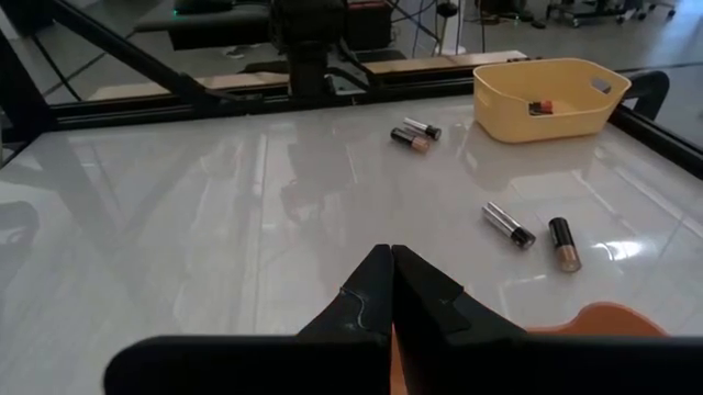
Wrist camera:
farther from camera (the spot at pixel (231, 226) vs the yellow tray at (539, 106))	The yellow tray at (539, 106).
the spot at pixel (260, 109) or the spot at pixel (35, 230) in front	The spot at pixel (35, 230).
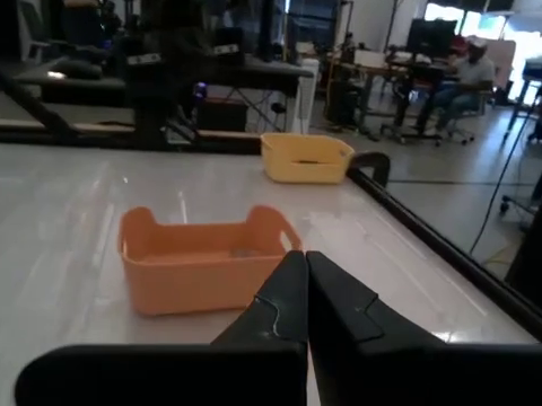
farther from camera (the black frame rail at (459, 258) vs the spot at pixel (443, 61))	The spot at pixel (443, 61).
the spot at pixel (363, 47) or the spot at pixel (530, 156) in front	The spot at pixel (530, 156).
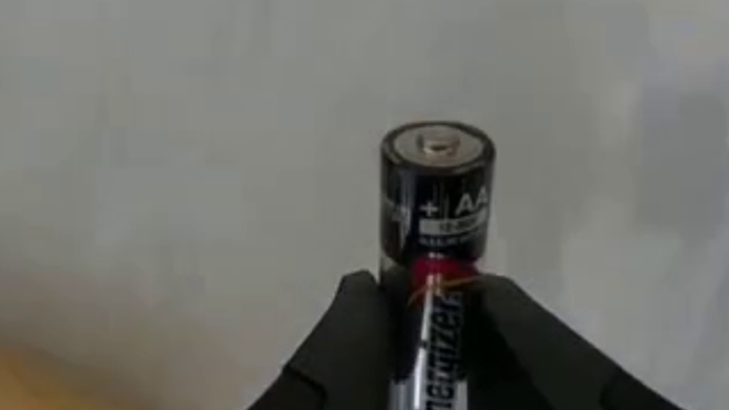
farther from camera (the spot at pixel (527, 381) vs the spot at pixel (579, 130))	The spot at pixel (579, 130).
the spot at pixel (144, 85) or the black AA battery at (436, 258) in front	The black AA battery at (436, 258).
